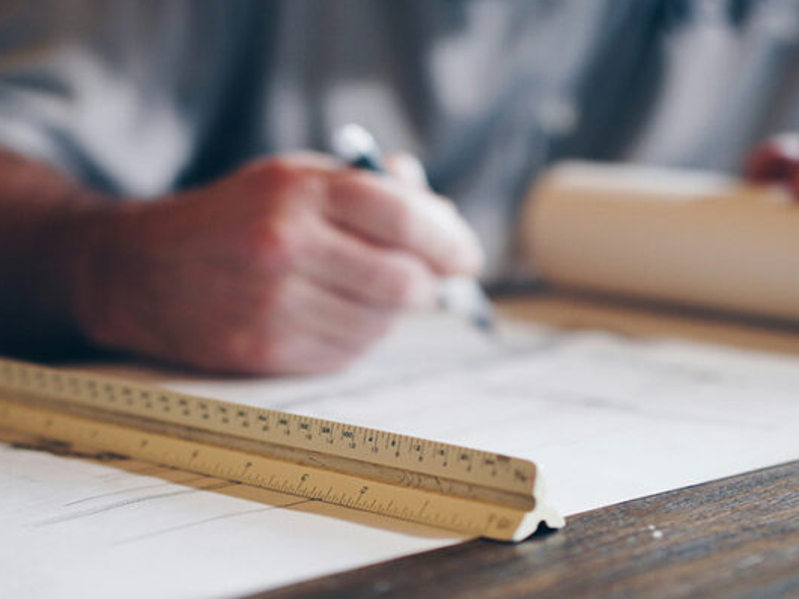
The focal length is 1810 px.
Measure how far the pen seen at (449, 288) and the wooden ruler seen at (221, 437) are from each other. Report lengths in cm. 24.3 centimetres
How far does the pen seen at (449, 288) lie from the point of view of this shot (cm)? 77.4 centimetres
